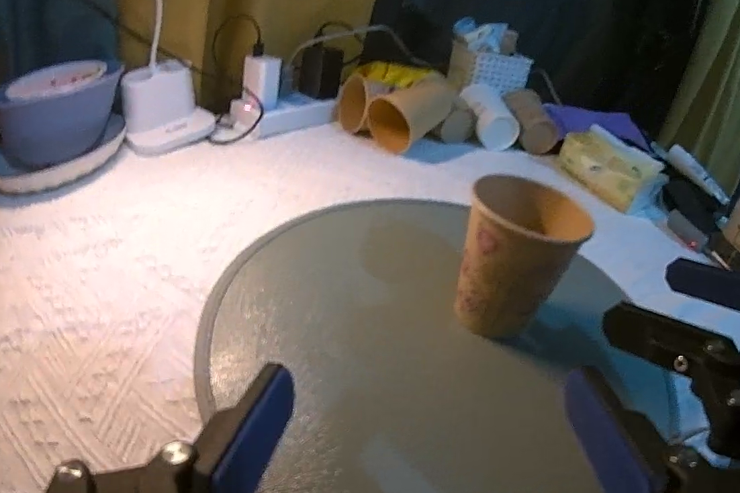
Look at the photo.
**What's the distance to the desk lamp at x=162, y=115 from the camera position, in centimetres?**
~36.3 cm

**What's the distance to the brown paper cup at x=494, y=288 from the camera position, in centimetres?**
~22.2 cm

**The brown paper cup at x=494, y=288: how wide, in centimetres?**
~5.7 cm

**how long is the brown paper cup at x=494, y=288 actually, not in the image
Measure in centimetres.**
~9.5 cm

